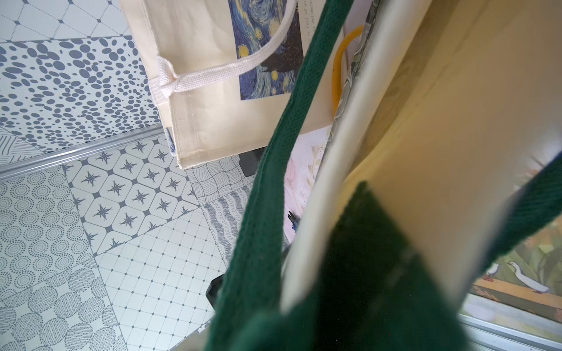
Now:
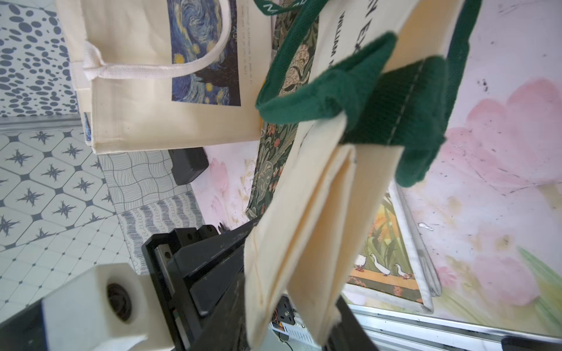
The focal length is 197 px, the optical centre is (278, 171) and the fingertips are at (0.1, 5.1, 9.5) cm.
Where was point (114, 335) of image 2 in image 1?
out of view
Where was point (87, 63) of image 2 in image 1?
[163, 79]
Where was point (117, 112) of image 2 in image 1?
[193, 124]
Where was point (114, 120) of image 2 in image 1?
[192, 133]
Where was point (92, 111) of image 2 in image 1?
[173, 128]
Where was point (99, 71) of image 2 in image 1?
[173, 86]
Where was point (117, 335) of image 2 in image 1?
out of view
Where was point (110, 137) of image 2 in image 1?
[191, 150]
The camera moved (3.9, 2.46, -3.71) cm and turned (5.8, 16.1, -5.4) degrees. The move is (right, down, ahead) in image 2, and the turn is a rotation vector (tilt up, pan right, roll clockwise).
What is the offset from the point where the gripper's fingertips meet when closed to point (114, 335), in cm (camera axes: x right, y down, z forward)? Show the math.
Same point in image 1: out of view, so can't triangulate
Depth: about 8.0 cm
Right of the camera: about -6.7 cm
Down from the camera: about 6.2 cm
From the fingertips = (right, down, depth) - fingertips = (-6.7, 6.2, 8.0) - (0.1, 5.1, 9.5) = (-6.8, 1.1, -1.5) cm
Between the fingers? no
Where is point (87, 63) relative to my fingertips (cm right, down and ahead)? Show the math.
Same point in image 1: (163, 79)
Lens distortion: small
With the camera's turn undone = (163, 79) rotated by (-5.8, -16.1, 5.4) degrees = (92, 69)
Disparity in y = 69 - 63 = 6 px, too small to triangulate
Depth: about 19.3 cm
Right of the camera: about -18.7 cm
Down from the camera: about -10.0 cm
From the fingertips = (right, down, depth) - fingertips = (-18.7, -10.0, 19.3) - (0.1, 5.1, 9.5) = (-18.8, -15.1, 9.8) cm
Between the fingers? no
